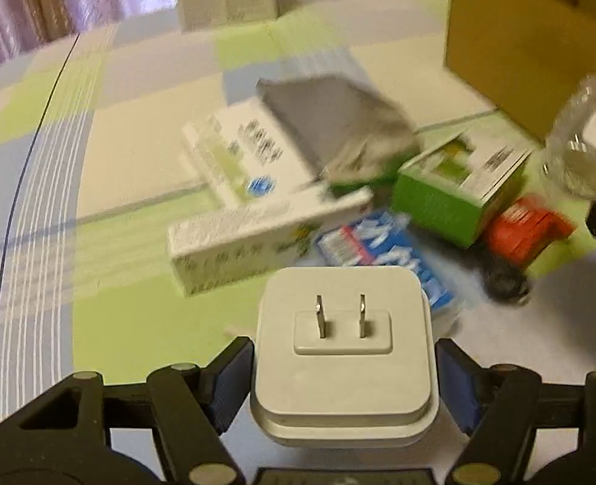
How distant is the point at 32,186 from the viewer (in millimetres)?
370

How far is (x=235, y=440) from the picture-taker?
21.7 centimetres

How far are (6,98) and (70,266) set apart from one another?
364 mm

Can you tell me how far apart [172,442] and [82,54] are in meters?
0.633

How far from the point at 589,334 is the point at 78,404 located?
10.54 inches

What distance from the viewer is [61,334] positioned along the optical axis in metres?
0.269

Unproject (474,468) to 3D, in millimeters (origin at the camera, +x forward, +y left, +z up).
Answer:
(60, -26, -35)

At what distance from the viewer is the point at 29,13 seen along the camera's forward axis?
44.09 inches

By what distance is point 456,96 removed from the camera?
1.336ft

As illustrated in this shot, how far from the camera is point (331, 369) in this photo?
0.134 meters

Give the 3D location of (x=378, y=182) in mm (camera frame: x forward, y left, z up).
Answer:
(282, -50, 38)

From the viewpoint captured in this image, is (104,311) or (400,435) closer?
(400,435)

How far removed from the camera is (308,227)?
27.3 centimetres

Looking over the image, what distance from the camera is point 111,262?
306 millimetres

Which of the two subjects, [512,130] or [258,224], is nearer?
[258,224]

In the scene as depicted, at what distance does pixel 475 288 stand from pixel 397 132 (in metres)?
0.117

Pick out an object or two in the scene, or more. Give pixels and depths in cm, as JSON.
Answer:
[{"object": "tablecloth", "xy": [51, 228], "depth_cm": 33.4}, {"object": "green box", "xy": [456, 185], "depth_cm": 24.7}, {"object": "white plug adapter", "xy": [345, 354], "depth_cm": 13.7}, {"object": "cardboard box", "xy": [535, 28], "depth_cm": 29.6}, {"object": "blue-labelled case", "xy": [396, 246], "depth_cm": 25.2}, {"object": "red packet", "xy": [525, 228], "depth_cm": 26.5}]

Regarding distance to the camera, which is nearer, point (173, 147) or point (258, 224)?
point (258, 224)
